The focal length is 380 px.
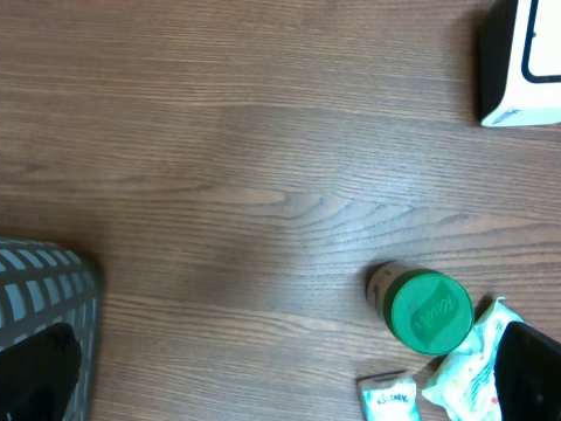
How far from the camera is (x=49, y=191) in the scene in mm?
387

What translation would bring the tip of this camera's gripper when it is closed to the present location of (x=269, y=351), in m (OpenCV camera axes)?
(-0.007, 0.109, 0.290)

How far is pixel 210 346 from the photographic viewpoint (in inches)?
15.13

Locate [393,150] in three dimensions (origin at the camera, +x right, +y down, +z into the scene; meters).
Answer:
(0.114, -0.061, 0.390)

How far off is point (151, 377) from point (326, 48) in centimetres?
38.3

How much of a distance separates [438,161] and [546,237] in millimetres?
131

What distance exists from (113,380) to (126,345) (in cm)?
3.9

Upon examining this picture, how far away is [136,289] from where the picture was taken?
38.5cm

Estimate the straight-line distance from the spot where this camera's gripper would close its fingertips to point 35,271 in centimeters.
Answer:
22.5

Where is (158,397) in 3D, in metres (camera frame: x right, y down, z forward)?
(-0.126, 0.192, 0.383)

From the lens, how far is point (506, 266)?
0.388 meters

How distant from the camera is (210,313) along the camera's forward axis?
1.263 feet

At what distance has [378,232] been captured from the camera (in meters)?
0.388

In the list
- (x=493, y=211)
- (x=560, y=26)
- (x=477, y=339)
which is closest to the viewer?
(x=477, y=339)

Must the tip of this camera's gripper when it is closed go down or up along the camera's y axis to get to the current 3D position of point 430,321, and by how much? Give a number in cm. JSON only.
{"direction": "down", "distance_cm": 5.3}

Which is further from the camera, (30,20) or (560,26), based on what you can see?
(30,20)

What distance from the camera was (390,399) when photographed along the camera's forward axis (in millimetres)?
354

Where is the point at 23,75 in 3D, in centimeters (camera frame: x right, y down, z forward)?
(-27.4, -14.4, 39.0)

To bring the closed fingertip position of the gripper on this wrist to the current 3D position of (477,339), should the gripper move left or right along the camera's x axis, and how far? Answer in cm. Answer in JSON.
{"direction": "right", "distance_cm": 5.3}

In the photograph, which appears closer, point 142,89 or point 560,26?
point 560,26

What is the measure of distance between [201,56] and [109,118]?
116 millimetres

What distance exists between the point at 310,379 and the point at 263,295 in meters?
0.097

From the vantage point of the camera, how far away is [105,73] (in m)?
0.390

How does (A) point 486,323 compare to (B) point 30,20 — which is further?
(B) point 30,20

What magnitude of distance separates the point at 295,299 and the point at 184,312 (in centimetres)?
11.4

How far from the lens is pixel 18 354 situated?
7.0 centimetres

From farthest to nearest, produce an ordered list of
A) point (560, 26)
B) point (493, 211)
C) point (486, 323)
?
point (493, 211)
point (486, 323)
point (560, 26)
